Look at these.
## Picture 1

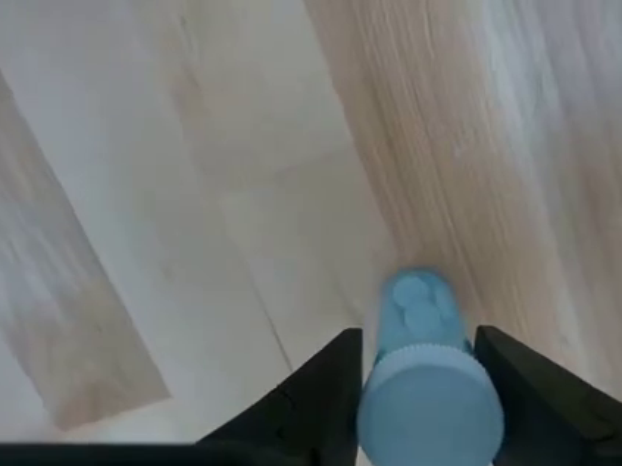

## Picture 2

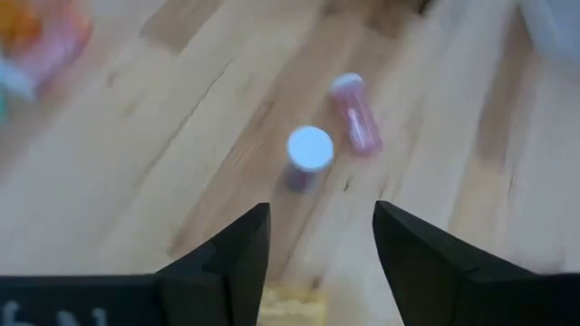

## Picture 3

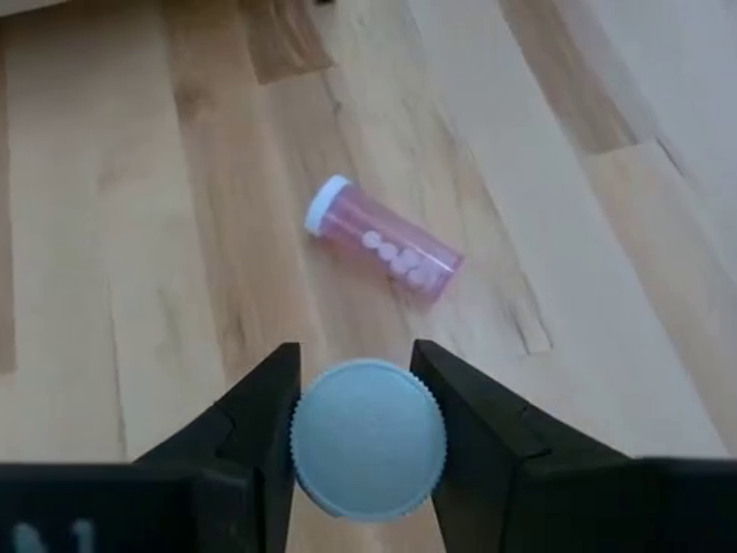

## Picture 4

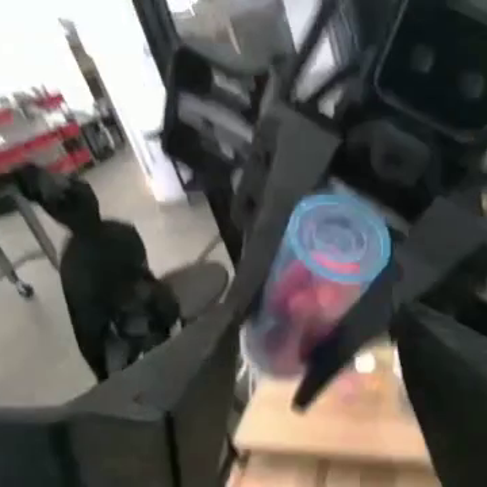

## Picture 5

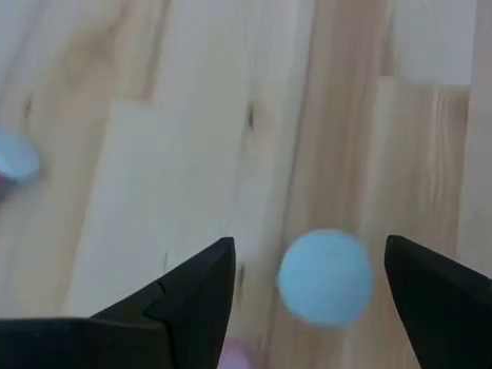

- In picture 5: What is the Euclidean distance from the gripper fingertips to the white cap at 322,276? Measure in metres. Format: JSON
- {"answer_m": 0.016}
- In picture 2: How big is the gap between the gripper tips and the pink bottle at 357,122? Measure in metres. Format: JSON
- {"answer_m": 0.143}
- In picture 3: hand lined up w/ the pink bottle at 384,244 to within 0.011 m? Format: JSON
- {"answer": false}
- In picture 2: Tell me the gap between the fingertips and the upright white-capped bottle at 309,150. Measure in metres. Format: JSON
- {"answer_m": 0.065}
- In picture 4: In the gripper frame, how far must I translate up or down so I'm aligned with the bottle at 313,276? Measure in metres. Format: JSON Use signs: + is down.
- {"down_m": -0.019}
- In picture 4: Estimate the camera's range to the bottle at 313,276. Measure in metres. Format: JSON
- {"answer_m": 0.087}
